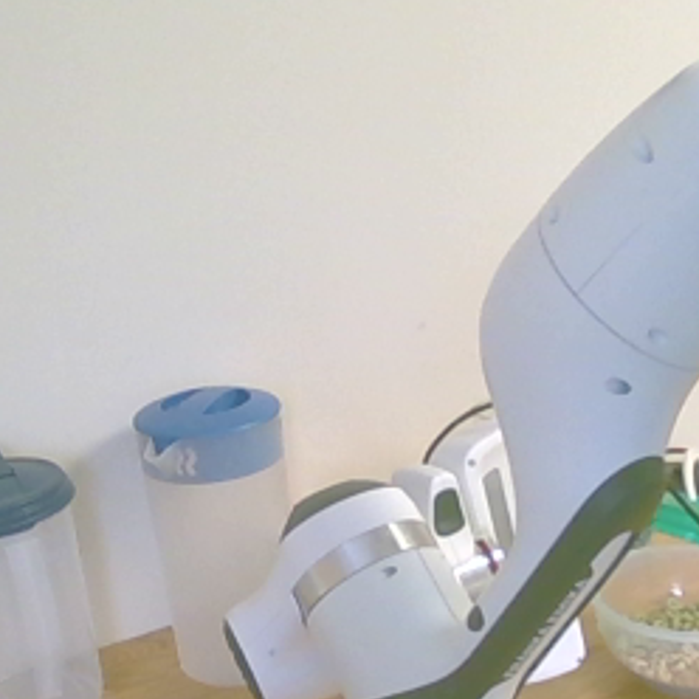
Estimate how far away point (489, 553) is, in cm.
79.6
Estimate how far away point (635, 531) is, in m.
0.550
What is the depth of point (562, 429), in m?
0.516
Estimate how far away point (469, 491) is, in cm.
78.0
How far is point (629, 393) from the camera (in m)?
0.502
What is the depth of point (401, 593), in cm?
65.1
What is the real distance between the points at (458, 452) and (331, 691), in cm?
18.9
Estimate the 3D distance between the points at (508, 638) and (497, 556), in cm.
22.0
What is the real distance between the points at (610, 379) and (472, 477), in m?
0.289
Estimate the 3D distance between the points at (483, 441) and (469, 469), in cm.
2.4
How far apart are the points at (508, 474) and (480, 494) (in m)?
0.245
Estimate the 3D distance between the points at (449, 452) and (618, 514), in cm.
28.1
